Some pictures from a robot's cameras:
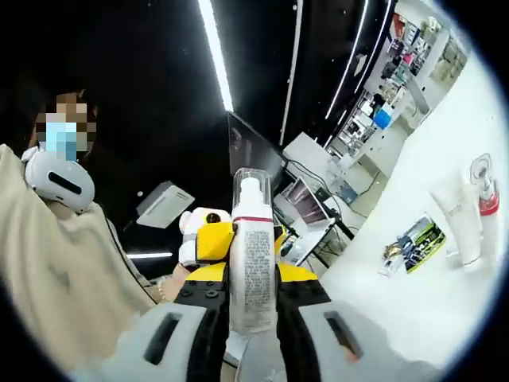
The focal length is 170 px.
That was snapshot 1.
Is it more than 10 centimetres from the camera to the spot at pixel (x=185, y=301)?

no

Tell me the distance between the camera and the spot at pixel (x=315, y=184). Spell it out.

four hundred thirty-six centimetres

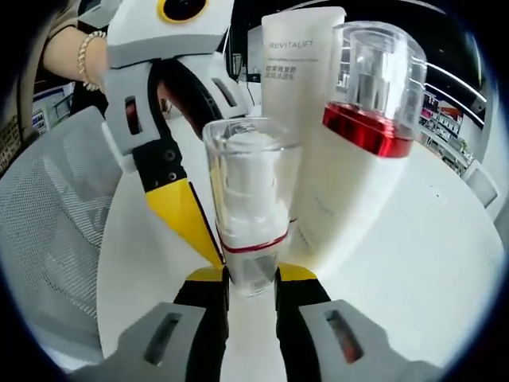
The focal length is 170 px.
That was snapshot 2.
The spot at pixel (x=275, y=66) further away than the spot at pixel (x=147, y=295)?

no

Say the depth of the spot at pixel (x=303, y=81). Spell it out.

seven centimetres

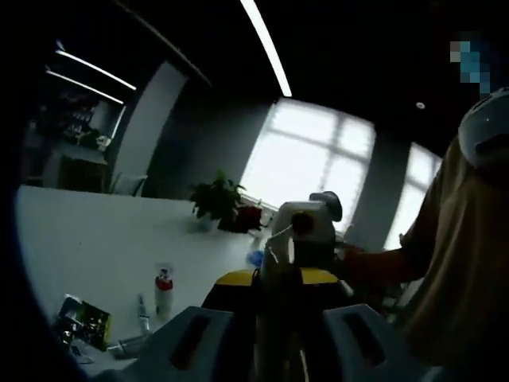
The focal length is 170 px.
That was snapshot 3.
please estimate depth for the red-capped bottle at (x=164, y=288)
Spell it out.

twenty-seven centimetres

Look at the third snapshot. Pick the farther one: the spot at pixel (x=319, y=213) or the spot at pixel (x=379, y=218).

the spot at pixel (x=379, y=218)

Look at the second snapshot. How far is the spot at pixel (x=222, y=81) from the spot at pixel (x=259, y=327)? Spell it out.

eighteen centimetres

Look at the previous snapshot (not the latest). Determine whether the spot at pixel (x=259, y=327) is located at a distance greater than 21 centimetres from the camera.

no

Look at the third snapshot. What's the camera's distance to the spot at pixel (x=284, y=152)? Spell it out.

two hundred forty-three centimetres

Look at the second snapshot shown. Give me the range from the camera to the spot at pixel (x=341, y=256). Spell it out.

nine centimetres

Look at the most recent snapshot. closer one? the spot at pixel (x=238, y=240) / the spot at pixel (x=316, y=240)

the spot at pixel (x=316, y=240)

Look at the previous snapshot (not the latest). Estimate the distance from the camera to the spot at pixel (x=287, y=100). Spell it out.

nine centimetres

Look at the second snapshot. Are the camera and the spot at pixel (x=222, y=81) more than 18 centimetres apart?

no

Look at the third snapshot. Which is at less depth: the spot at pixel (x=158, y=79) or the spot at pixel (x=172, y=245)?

the spot at pixel (x=172, y=245)

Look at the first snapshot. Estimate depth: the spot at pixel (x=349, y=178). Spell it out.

three hundred twenty-eight centimetres

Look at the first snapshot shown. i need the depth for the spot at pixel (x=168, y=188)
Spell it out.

two hundred thirty-seven centimetres

